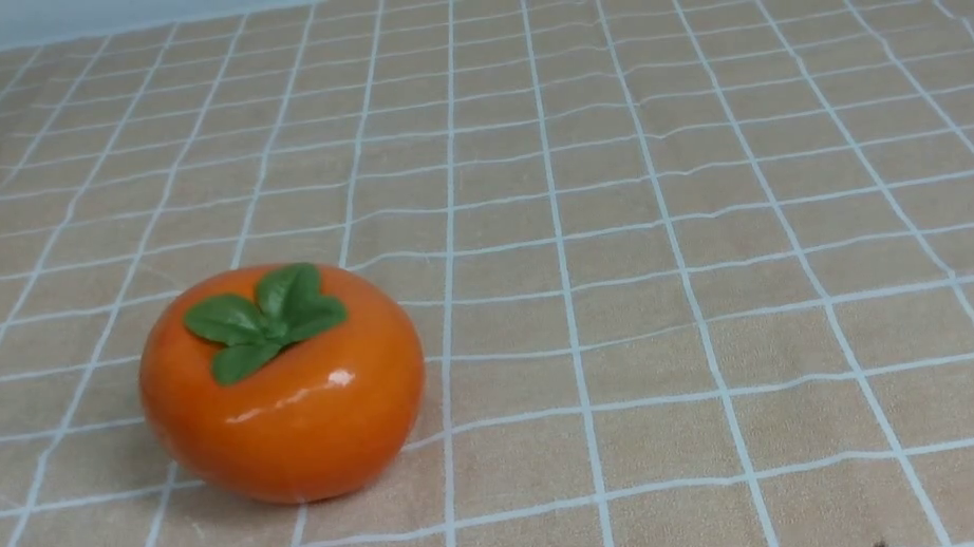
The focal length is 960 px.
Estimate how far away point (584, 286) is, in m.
0.385
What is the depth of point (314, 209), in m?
0.458
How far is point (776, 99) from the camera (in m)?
0.487
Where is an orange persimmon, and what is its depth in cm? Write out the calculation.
Position in the image: (280, 378)
Endpoints: (139, 383), (423, 383)
Size in pixels = 423 - 139 = 284 px
Real size ≈ 8.3 cm
Depth = focal length · real size / size in pixels = 960 · 8.3 / 284 = 28.1 cm
